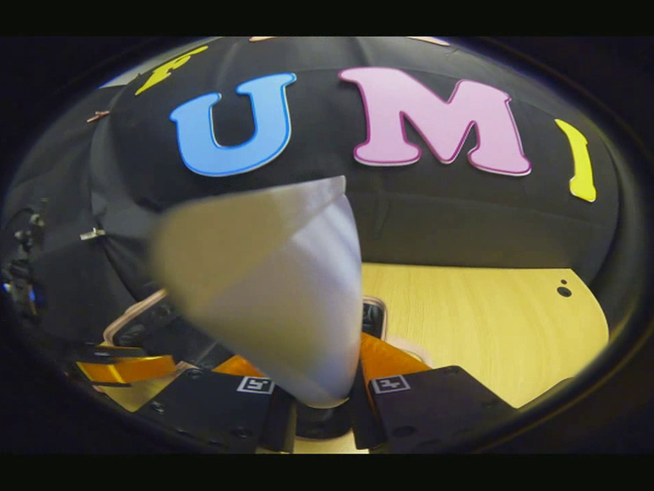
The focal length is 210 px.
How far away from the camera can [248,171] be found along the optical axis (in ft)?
1.37

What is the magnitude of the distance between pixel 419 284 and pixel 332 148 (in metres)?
0.37

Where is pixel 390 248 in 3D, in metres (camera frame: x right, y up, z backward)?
(0.153, -0.006, -0.480)

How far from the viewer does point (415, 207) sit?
0.39 metres

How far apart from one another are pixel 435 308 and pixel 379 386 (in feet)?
1.14

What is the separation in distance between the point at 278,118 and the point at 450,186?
0.38 m

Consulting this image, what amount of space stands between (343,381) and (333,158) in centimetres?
39.4

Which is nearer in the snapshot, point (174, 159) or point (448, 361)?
point (448, 361)

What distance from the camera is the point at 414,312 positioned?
0.34 meters

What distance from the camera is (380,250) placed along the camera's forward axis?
492 mm

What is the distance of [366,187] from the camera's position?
39.2cm

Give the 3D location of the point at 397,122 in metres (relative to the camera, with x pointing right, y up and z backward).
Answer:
(0.130, 0.258, -0.286)

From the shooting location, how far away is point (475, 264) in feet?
1.44

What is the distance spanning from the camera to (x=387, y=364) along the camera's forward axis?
84 mm

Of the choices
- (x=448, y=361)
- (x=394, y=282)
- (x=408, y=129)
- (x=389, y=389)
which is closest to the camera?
(x=389, y=389)

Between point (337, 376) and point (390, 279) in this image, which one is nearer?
point (337, 376)

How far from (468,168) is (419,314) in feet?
1.12

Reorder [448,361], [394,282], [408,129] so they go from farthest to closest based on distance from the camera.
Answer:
[394,282], [408,129], [448,361]

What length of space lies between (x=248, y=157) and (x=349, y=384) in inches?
18.57

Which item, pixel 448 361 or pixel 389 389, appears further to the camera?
pixel 448 361

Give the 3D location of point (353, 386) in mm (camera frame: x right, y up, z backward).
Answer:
(13, -69, -68)

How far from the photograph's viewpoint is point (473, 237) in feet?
1.29

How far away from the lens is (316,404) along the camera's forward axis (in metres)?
0.06
